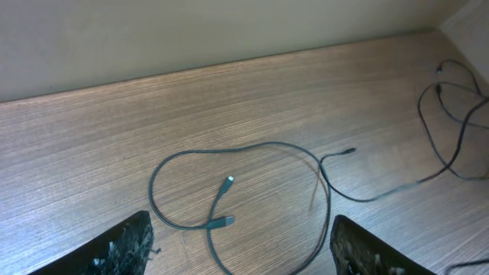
the small plug at 221,221 L/R of the jaws	left
the small plug at 221,221 forward offset from the fingertips along the gripper's axis	21.3 centimetres
